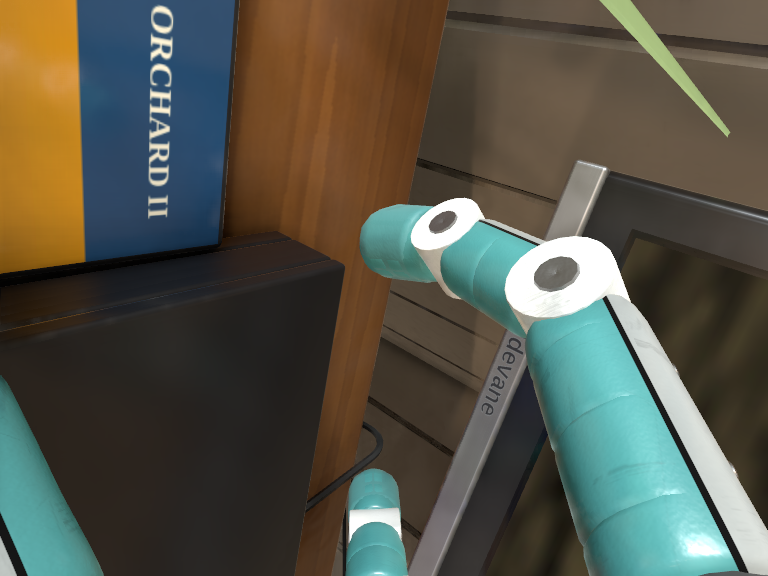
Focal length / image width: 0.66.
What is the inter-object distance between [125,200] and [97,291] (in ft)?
0.095

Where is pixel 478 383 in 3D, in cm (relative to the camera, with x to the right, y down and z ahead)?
(17.8, 17.9, 96.7)

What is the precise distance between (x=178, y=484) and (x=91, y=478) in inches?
1.35

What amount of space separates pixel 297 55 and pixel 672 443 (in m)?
0.192

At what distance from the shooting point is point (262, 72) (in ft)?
0.632

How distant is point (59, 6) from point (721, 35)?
26.7 cm

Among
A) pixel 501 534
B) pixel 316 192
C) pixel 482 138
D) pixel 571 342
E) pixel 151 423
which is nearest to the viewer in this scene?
pixel 571 342

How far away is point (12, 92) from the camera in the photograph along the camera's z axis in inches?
4.92

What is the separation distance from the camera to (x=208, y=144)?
0.170m

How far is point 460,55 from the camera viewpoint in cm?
34.9

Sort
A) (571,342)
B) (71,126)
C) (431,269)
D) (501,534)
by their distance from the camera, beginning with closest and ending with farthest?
(571,342) → (431,269) → (71,126) → (501,534)

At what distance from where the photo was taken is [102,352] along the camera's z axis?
0.138 metres

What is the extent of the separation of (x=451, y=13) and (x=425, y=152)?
14.6 cm

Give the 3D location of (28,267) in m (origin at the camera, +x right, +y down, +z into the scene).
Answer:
(-0.099, -0.006, 0.143)

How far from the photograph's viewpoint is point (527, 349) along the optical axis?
8.0 centimetres

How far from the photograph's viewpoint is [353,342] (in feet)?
1.021

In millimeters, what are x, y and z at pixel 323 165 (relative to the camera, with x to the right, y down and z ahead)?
(-28, -56, 235)

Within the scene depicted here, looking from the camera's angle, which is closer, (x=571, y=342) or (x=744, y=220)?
(x=571, y=342)

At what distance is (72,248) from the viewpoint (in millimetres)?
150

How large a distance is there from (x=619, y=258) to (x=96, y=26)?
6.71 inches

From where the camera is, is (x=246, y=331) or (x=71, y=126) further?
(x=246, y=331)

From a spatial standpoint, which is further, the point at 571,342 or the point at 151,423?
the point at 151,423

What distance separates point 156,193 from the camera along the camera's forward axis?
0.535 ft
